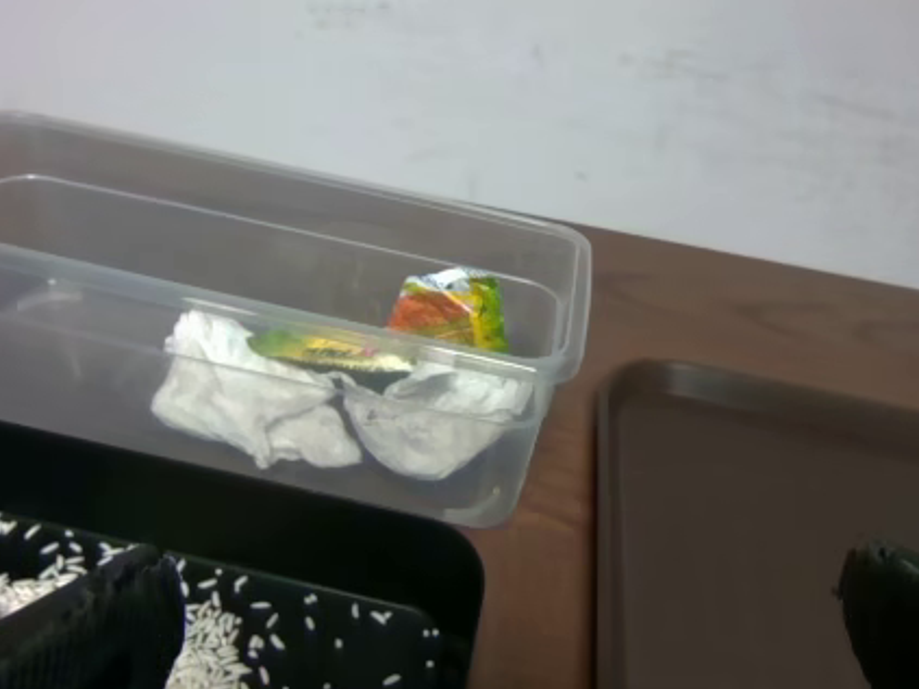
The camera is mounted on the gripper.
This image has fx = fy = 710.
How far should the end effector advance along its axis to be level with the brown tray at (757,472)? Round it.
23 centimetres.
Does reaching the brown tray mean moving the hand left or right?
Right.
